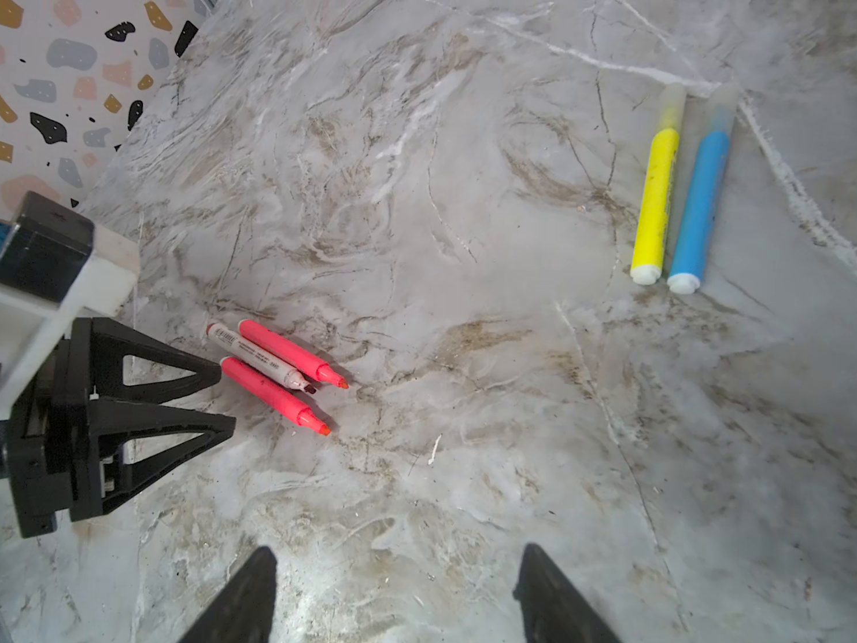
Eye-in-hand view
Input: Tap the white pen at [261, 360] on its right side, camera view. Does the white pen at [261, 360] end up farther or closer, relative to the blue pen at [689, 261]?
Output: Farther
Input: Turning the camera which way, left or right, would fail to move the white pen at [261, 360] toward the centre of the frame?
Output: Right
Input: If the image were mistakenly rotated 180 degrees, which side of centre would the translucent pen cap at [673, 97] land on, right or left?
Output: Left
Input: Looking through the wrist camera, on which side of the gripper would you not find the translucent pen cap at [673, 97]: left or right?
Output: Left
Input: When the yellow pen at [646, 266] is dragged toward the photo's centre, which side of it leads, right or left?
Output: Left
